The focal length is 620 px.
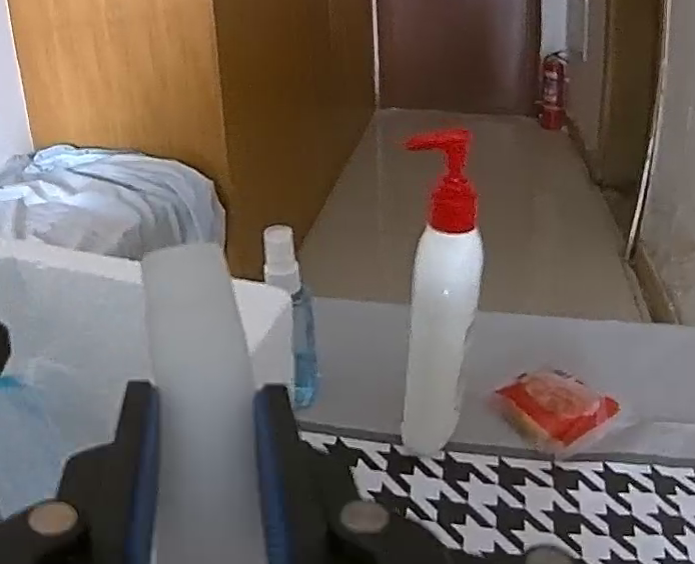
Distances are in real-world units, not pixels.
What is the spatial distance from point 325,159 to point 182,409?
7.936 ft

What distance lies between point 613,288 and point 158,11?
1648 millimetres

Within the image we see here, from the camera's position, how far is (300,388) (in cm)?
42.1

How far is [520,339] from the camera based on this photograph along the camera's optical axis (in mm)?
486

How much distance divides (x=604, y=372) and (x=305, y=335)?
0.778 feet

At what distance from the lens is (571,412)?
38.0 cm

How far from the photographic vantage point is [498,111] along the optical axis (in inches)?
145.35

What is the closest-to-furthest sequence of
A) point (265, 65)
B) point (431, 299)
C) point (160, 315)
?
point (160, 315) < point (431, 299) < point (265, 65)

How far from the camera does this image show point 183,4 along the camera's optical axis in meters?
1.248

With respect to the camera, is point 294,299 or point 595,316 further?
point 595,316

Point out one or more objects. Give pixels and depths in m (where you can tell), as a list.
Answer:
- houndstooth tablecloth (656, 523): 0.323 m
- translucent white strip (195, 353): 0.127 m
- small spray bottle (304, 364)
- foam box (45, 268): 0.270 m
- red packet (556, 408): 0.387 m
- red-capped pump bottle (446, 343): 0.341 m

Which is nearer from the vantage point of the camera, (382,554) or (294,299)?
(382,554)

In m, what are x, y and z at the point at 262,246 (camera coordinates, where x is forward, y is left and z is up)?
(1.774, 0.245, 0.103)

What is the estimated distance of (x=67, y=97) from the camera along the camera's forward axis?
4.657 feet

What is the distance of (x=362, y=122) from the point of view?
327.2 centimetres

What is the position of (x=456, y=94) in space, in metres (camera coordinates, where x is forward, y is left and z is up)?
(3.678, -0.711, 1.142)

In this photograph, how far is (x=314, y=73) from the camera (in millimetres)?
2208

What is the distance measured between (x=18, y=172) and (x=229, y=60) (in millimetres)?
623
